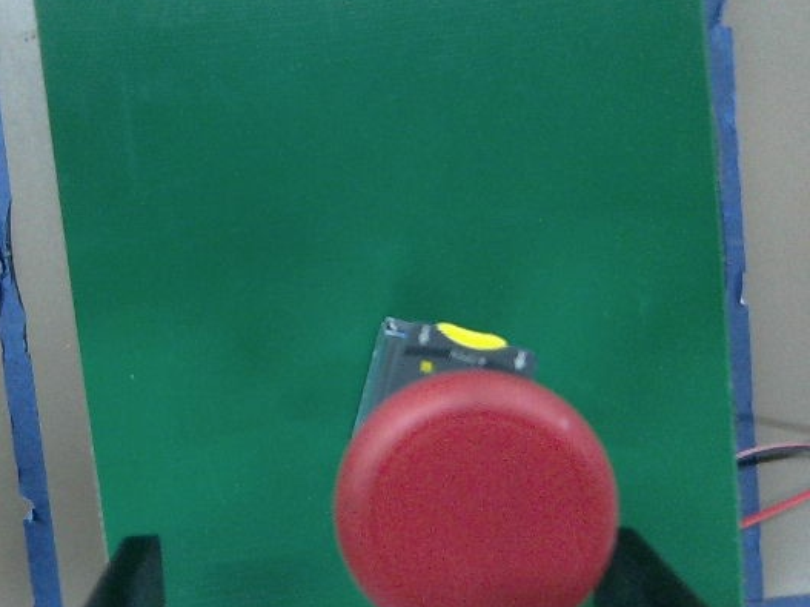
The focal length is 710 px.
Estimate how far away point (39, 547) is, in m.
0.25
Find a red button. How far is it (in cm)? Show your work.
Position in the image: (477, 506)
Endpoints: (335, 509), (617, 509)
Span in the image = 617 - 335 = 282 px
Physical span ~ 5.0 cm
Distance = focal length * physical span / span in the image = 710 * 5.0 / 282 = 12.6 cm
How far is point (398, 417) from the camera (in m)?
0.13
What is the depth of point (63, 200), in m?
0.16
